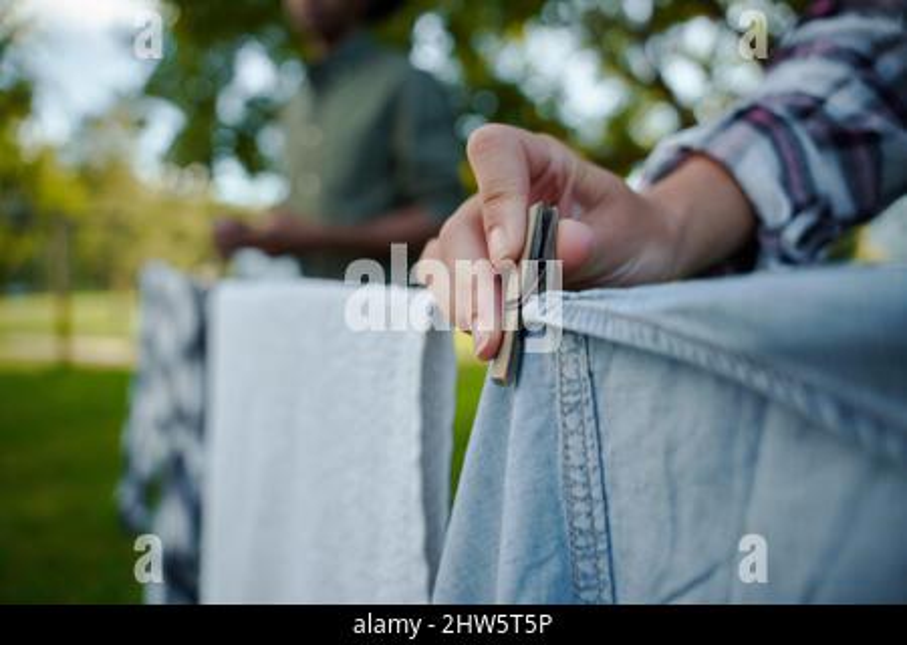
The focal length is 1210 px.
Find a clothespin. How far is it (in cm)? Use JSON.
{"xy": [525, 287], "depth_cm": 47.0}
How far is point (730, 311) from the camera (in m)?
0.393
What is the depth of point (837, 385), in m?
0.385
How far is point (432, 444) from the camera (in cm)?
59.8
